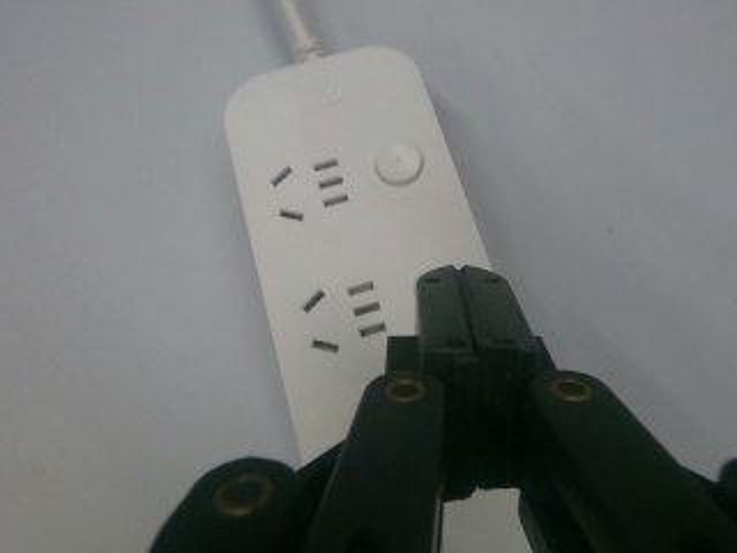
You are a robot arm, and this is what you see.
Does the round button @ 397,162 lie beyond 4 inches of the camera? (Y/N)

Y

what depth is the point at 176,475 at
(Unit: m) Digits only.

0.17

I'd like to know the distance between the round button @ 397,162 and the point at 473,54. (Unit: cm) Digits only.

8

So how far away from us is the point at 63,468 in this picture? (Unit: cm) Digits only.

17

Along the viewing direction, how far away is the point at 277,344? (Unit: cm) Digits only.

14

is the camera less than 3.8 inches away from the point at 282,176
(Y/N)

N

